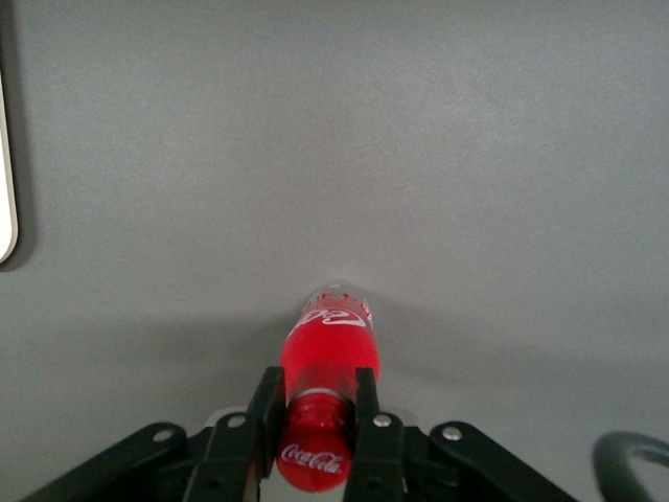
1. Find the depth of the coke bottle. Roughly is fine.
139 mm
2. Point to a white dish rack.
white dish rack not visible
